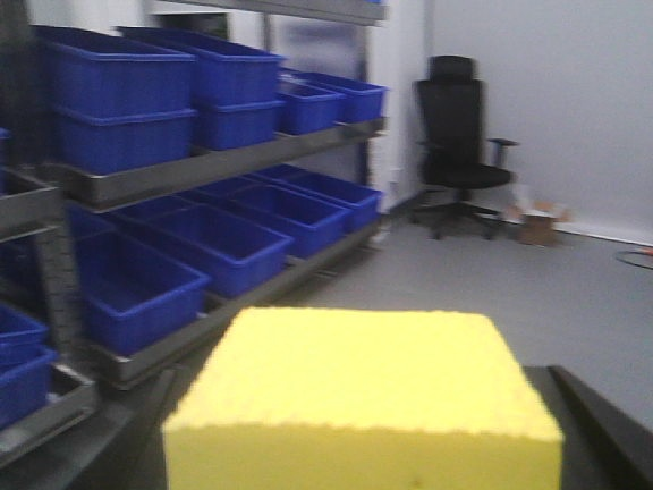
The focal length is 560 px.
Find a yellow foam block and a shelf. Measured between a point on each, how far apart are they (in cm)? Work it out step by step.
Yellow foam block: pixel (363, 421), depth ≈ 7.1 cm
Shelf: pixel (217, 165), depth ≈ 183.0 cm
Gap in the image plane ≈ 55.5 cm
Depth gap = 183.0 - 7.1 = 175.9 cm
Straight-line distance = √(gap in the image plane² + depth gap²) = √(55.5² + 175.9²) = 184.4 cm
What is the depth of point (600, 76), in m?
3.507
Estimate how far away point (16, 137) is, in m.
1.349
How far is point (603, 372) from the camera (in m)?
2.038
